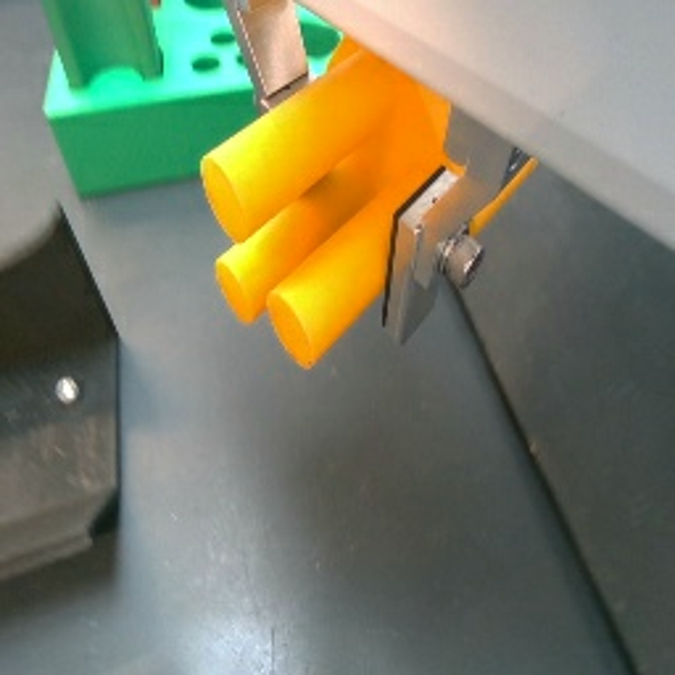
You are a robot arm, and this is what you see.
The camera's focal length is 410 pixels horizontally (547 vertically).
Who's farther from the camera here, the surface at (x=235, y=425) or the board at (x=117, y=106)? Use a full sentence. Of the surface at (x=235, y=425) and the board at (x=117, y=106), the one with the larger depth is the board at (x=117, y=106).
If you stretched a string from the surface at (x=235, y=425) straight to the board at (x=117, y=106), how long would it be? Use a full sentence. Measured point to point, the surface at (x=235, y=425) and the board at (x=117, y=106) are 181 millimetres apart.
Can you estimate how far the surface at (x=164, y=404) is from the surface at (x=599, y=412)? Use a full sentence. The segment joining the surface at (x=599, y=412) and the surface at (x=164, y=404) has a length of 220 millimetres.
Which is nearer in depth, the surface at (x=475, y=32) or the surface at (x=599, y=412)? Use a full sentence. Between the surface at (x=599, y=412) and the surface at (x=475, y=32), the nearer to the camera turns out to be the surface at (x=475, y=32).
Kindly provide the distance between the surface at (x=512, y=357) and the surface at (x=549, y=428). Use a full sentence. A straight line from the surface at (x=512, y=357) to the surface at (x=549, y=428) would be 35 millimetres long.
